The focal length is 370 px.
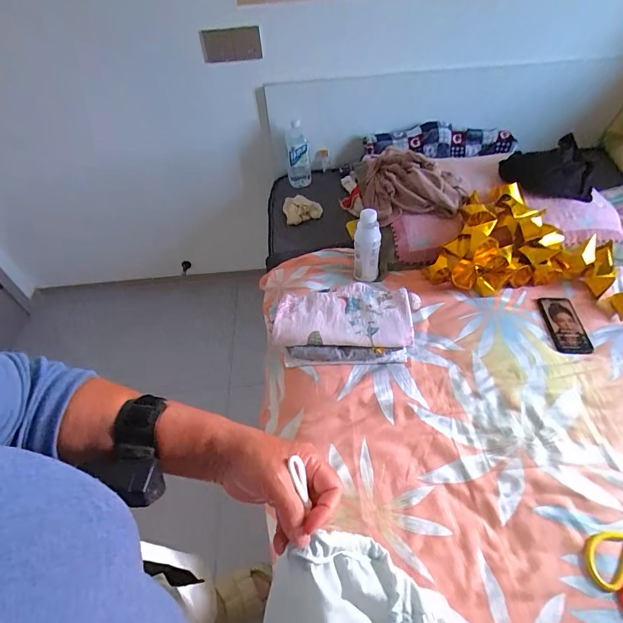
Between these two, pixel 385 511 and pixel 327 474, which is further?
pixel 385 511

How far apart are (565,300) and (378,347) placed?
47.8 cm

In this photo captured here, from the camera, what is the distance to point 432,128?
116.3 cm

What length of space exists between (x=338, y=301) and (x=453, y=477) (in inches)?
15.54

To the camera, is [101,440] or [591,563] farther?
[591,563]

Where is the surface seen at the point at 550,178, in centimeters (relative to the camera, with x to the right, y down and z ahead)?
(64.4, -35.9, 100.8)

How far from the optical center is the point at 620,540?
0.580m

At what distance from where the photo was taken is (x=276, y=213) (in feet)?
3.709

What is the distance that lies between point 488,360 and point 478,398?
0.296ft

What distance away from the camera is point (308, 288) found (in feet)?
3.085

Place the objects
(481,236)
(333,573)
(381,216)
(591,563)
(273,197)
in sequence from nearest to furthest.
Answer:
(333,573), (591,563), (481,236), (381,216), (273,197)

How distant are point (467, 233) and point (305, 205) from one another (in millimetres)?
484

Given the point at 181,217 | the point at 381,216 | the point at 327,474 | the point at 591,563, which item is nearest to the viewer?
the point at 327,474

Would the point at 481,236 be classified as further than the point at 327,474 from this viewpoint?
Yes

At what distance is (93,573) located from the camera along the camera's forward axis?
0.191 meters

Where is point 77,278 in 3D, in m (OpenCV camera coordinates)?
(-1.032, -0.147, 1.650)

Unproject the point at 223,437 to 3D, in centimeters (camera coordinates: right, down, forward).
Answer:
(-8.0, 11.4, 33.9)

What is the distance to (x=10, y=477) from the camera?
204 mm

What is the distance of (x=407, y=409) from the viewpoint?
0.724 metres

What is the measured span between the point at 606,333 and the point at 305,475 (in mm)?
825

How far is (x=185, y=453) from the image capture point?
334 mm

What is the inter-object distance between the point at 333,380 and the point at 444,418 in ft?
0.736

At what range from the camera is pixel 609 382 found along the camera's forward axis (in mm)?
748
